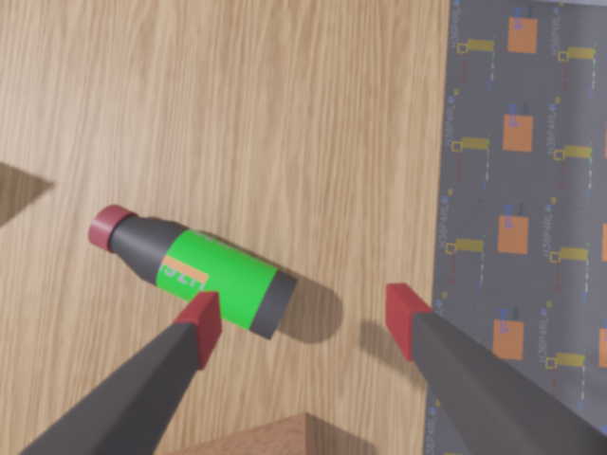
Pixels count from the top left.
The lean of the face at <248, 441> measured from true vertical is 0 degrees.
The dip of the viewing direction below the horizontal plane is 87 degrees.
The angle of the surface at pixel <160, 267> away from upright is 77 degrees.
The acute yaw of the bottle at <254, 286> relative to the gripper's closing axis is 27 degrees.
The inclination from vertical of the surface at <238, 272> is 56 degrees.
